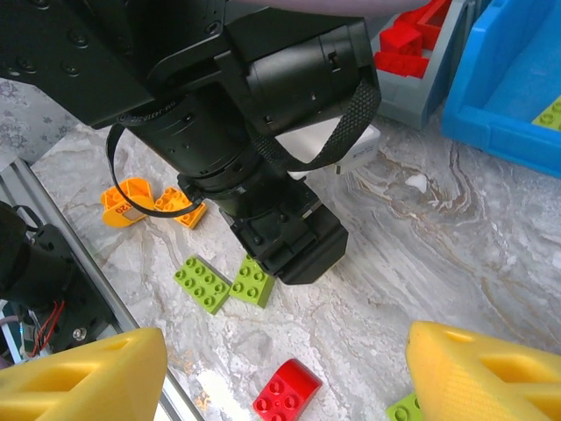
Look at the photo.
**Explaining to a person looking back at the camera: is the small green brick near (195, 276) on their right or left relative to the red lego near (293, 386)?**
right

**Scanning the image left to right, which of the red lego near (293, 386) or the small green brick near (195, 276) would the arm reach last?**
the red lego

